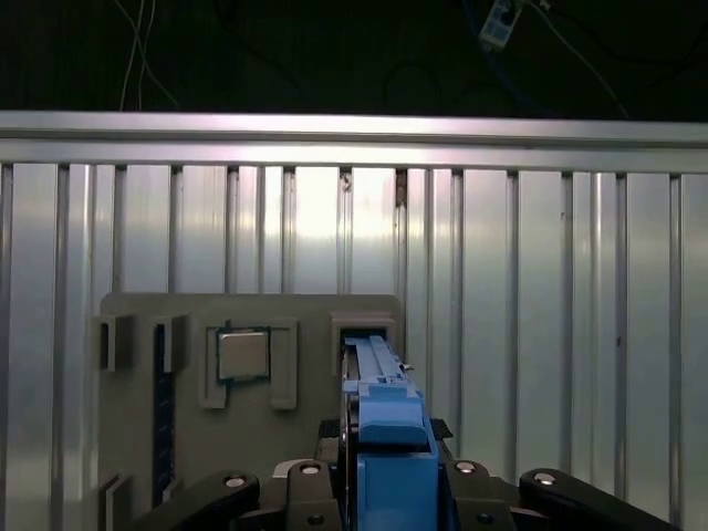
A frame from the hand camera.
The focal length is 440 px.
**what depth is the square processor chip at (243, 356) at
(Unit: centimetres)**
29.1cm

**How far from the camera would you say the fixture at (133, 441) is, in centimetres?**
29.7cm

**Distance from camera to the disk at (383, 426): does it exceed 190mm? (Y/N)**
N

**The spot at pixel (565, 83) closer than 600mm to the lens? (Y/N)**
N

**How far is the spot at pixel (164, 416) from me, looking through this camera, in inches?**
11.3in

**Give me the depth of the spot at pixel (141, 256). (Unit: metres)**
0.309m

